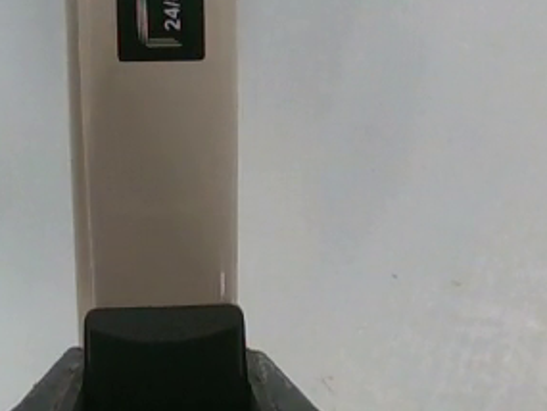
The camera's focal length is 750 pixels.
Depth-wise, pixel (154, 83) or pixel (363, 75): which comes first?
pixel (154, 83)

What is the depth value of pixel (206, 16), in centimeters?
12.4 cm

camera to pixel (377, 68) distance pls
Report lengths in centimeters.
24.5 cm

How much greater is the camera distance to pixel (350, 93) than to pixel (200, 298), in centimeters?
12.3 cm

